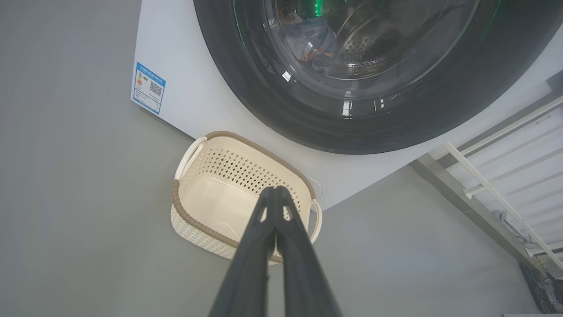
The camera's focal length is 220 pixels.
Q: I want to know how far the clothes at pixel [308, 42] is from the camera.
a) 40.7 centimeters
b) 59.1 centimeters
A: a
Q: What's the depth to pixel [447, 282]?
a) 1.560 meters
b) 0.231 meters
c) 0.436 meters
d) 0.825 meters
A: d
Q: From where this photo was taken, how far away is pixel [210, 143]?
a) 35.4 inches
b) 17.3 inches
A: b
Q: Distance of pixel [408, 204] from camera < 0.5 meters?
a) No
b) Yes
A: a
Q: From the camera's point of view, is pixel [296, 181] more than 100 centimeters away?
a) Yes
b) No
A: b
